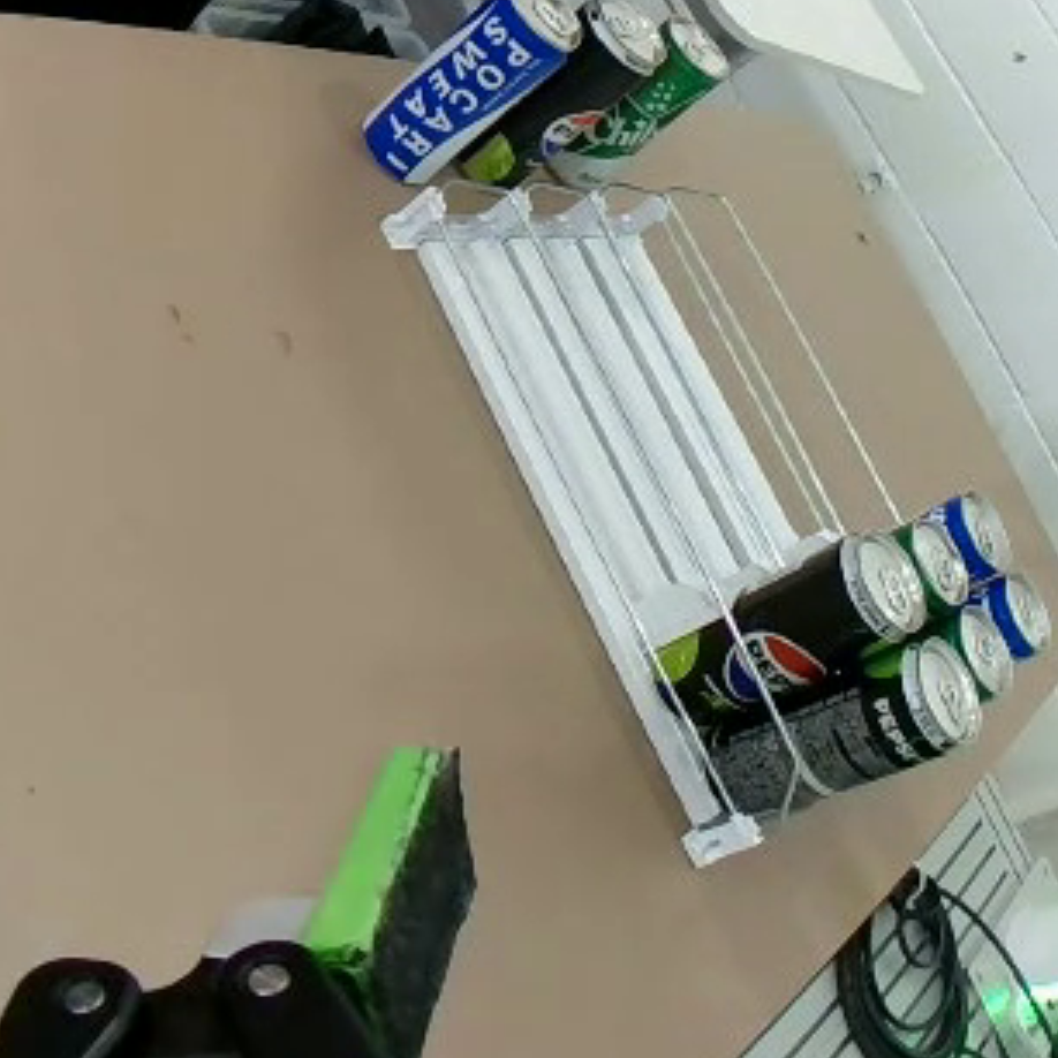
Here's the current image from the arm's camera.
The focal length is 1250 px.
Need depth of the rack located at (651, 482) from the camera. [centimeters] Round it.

It's about 72 cm away.

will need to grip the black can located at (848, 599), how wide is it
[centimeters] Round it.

Just about 5 cm.

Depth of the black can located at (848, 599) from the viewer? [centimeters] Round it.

Around 56 cm.

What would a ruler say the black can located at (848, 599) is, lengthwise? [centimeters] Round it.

Maybe 14 cm.

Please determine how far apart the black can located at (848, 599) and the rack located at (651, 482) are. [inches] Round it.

roughly 7 in

